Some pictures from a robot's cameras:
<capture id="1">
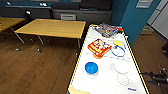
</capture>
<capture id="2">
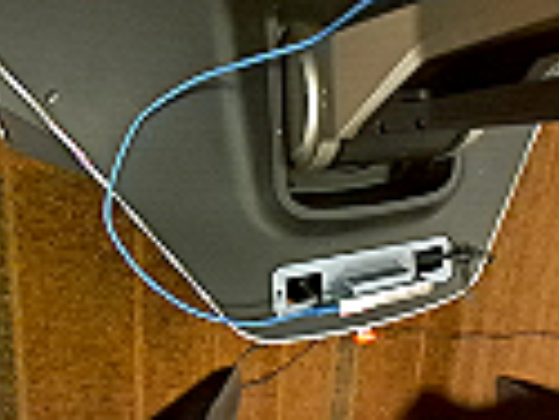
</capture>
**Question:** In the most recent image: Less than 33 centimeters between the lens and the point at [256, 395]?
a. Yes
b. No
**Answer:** b.

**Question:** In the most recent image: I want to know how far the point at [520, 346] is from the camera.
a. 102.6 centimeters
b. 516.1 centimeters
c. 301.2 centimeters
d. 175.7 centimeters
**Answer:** a.

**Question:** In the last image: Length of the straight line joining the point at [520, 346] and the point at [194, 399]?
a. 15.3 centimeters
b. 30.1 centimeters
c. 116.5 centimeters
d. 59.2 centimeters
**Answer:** c.

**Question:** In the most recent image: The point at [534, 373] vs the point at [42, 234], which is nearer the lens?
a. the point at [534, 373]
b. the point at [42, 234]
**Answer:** b.

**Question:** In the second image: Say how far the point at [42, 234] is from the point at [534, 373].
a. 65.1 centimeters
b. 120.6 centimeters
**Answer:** b.

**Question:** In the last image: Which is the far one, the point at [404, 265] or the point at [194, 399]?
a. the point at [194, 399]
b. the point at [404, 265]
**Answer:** b.

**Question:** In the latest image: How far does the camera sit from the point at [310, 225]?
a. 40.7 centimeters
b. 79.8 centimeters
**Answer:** a.

